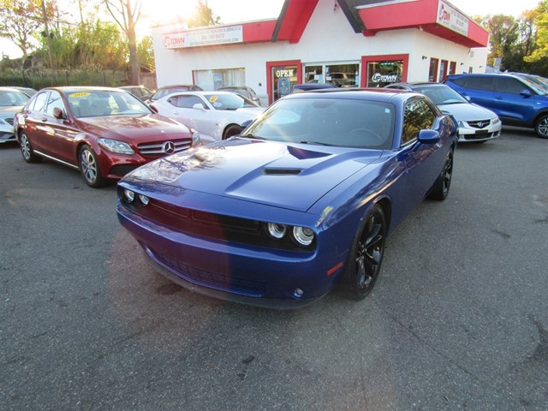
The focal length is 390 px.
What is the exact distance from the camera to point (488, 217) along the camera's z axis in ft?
15.6

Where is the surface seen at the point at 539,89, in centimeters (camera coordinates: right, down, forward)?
(780, -341, 1134)

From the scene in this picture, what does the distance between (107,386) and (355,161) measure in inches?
85.9

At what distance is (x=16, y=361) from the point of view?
2264 mm

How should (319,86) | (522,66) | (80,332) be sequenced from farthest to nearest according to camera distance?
(522,66) > (319,86) > (80,332)

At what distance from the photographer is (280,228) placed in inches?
88.7

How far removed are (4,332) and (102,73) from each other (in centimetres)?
3364

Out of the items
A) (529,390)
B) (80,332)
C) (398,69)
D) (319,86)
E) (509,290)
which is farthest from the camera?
(398,69)

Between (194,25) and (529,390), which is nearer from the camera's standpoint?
(529,390)

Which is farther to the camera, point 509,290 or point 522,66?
point 522,66

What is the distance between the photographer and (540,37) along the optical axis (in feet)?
122

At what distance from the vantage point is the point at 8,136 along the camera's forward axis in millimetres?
9906

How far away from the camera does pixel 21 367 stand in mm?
2217

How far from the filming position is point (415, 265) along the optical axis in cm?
348

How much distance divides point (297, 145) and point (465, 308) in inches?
72.1

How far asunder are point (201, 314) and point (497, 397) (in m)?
1.83

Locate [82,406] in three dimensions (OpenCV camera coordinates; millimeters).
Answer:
(-970, 1017, 1954)

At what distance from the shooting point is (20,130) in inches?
305

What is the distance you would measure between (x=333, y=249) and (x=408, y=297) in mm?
1063

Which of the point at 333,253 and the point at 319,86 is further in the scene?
the point at 319,86

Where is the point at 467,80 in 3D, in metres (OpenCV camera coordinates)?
(6.37, -4.09, 12.67)

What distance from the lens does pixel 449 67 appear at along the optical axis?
1922 centimetres

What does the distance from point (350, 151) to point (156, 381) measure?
85.2 inches
